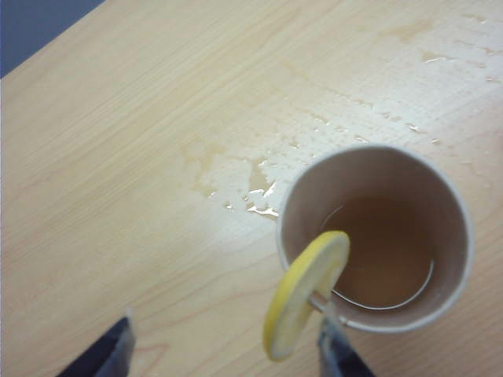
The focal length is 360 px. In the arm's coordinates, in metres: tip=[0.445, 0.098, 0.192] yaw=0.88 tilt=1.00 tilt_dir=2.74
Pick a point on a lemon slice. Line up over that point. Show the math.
Lemon slice: at (305, 302)
Spot straight below the gripper: (265, 337)
Error right in the picture ≈ 0.009 m
Error up in the picture ≈ 0.013 m
Picture right, in the arm's axes = (cos(yaw), sin(yaw)) = (cos(0.88), sin(0.88)) = (0.637, 0.771)
Picture up, in the arm's axes = (-sin(yaw), cos(yaw)) = (-0.771, 0.637)
Move = error right × picture right + error up × picture up = 0.009 × (0.637, 0.771) + 0.013 × (-0.771, 0.637) = (-0.004, 0.015) m
Goal = tip + move = (0.445, 0.098) + (-0.004, 0.015) = (0.441, 0.113) m
Distance to move = √((-0.004)² + 0.015²) = 0.016 m
Lined up before moving (within 0.02 m)? 0.016 < 0.02, so yes
